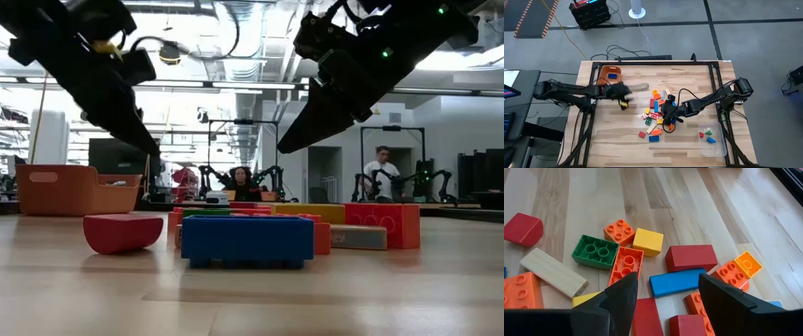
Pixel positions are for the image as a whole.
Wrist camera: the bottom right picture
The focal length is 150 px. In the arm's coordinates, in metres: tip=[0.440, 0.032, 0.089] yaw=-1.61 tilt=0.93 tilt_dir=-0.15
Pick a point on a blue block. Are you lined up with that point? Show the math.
Blue block: pixel (676, 282)
Where the gripper would land if it went straight down: (654, 305)
Error right in the picture ≈ 0.026 m
Error up in the picture ≈ 0.027 m
Picture right, in the arm's axes = (cos(yaw), sin(yaw)) = (cos(-1.61), sin(-1.61)) = (-0.039, -0.999)
Picture up, in the arm's axes = (-sin(yaw), cos(yaw)) = (0.999, -0.039)
Move = error right * picture right + error up * picture up = 0.026 * (-0.039, -0.999) + 0.027 * (0.999, -0.039) = (0.026, -0.027) m
Goal = tip + move = (0.440, 0.032) + (0.026, -0.027) = (0.466, 0.005) m
Length of the move = sqrt(0.026^2 + (-0.027)^2) = 0.037 m
Lined up (within 0.02 m)? 0.037 >= 0.02, so no
